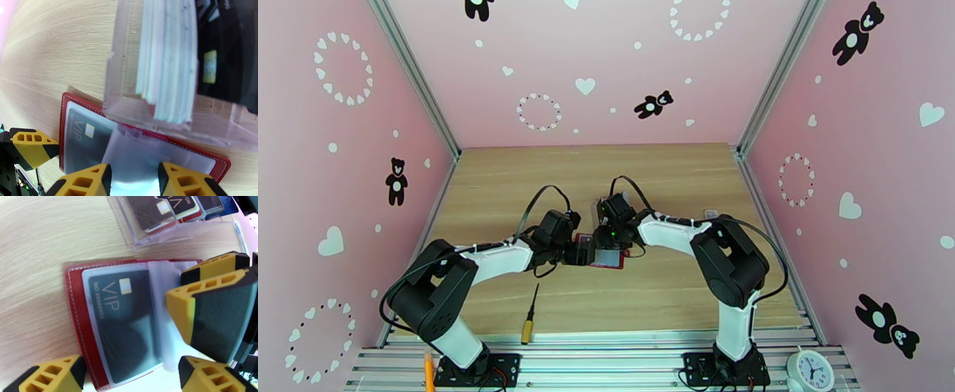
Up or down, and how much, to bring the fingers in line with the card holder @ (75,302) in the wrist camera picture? Up 41 mm
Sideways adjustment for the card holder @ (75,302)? Left 40 mm
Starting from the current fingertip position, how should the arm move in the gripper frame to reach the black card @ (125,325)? Left 6 mm; up 19 mm; forward 22 mm
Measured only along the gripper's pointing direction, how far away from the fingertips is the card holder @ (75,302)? About 17 mm
